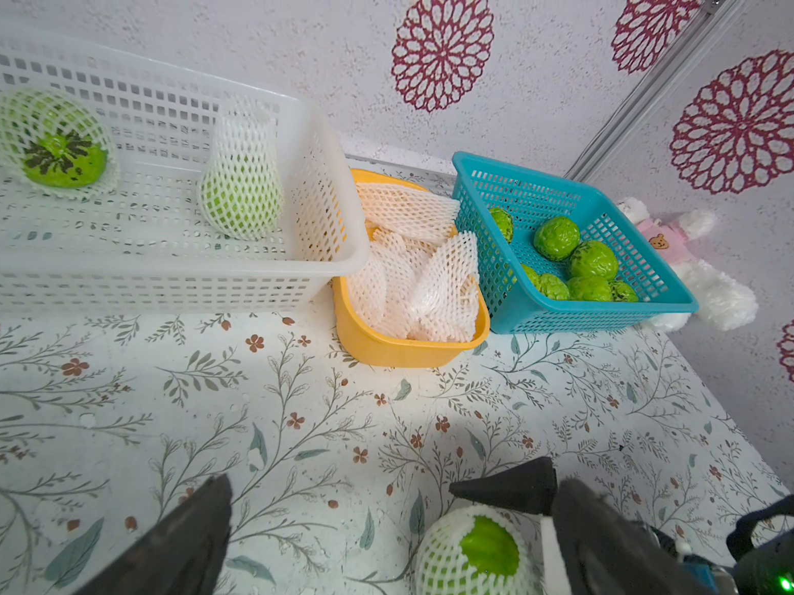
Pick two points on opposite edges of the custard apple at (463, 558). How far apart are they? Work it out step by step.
True size ~ 7.6 cm
Edges: (415, 558), (531, 558)
Size in the image = 531 - 415 = 116 px
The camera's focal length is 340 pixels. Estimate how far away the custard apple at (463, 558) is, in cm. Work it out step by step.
Depth = focal length * true size / size in the image = 340 * 7.6 / 116 = 22.3 cm
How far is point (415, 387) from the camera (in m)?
0.35
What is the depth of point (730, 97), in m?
0.58
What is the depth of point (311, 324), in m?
0.35
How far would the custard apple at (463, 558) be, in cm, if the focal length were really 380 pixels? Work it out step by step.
Depth = focal length * true size / size in the image = 380 * 7.6 / 116 = 24.9 cm
